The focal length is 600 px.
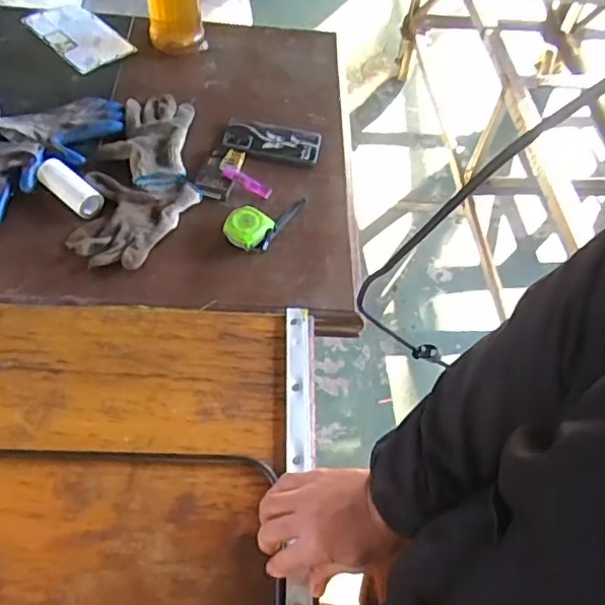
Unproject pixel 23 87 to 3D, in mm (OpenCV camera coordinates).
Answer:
(-473, -365, 1016)

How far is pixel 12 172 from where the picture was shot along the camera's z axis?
85.3 centimetres

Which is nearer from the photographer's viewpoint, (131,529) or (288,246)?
(131,529)

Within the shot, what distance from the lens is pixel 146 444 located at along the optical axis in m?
0.68

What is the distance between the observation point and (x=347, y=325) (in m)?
0.82

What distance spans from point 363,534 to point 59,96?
0.89 meters

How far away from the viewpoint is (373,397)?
156.4cm

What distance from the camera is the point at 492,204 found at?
6.165ft

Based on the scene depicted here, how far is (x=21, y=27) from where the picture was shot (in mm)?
1126

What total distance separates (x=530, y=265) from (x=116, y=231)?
1.39 meters

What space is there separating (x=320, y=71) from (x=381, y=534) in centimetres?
79.8

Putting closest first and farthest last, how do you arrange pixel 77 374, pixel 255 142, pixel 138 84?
pixel 77 374 < pixel 255 142 < pixel 138 84

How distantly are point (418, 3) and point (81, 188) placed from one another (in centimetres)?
166.2

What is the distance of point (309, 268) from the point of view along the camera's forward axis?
84.1cm

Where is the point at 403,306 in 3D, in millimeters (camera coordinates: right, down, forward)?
(289, 10, 1712)

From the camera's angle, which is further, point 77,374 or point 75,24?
point 75,24

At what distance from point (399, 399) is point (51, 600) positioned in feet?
3.62

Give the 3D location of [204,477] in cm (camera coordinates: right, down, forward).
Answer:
(-11.0, 19.6, 66.9)

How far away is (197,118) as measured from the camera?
3.278 ft

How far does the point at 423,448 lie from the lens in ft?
1.68

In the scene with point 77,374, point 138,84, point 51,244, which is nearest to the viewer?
point 77,374

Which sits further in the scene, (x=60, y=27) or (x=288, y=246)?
(x=60, y=27)

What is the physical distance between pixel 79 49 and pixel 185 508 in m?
0.83
